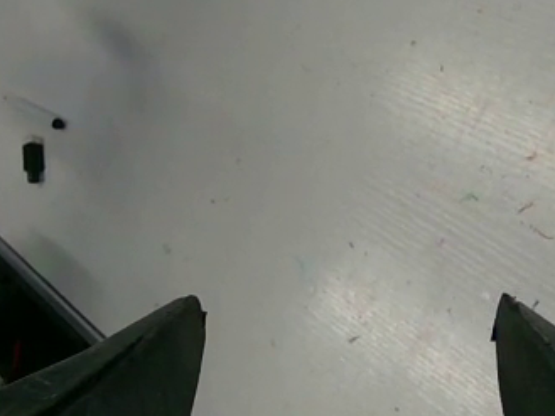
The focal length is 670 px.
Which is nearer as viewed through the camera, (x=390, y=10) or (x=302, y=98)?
(x=390, y=10)

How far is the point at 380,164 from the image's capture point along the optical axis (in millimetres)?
394

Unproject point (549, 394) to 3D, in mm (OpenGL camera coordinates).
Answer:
(43, -30, -100)

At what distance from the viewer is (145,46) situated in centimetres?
53.4

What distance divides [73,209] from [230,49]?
7.35 inches

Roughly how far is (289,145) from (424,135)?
0.095 m

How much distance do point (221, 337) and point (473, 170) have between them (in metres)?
0.200

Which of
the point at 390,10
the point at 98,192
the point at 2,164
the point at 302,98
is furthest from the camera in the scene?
the point at 2,164

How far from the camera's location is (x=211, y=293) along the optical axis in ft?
1.498

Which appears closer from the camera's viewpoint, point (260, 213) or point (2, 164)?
point (260, 213)

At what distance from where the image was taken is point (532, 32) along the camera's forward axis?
0.351 m

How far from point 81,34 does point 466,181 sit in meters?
0.369

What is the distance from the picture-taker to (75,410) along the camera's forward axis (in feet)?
0.298

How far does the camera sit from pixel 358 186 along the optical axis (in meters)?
0.401

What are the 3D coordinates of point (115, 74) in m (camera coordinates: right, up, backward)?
(-0.126, 0.105, -0.549)

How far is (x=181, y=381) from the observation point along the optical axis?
137 mm

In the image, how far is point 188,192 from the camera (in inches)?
19.03

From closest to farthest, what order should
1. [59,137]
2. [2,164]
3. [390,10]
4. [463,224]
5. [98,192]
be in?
[463,224] → [390,10] → [98,192] → [59,137] → [2,164]

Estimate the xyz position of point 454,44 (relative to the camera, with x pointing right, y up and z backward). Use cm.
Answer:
(10.3, 9.5, -37.8)

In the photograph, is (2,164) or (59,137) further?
(2,164)

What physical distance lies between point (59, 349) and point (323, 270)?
0.782 ft

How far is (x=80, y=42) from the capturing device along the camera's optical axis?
58.2 centimetres

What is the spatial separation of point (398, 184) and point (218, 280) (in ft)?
0.475
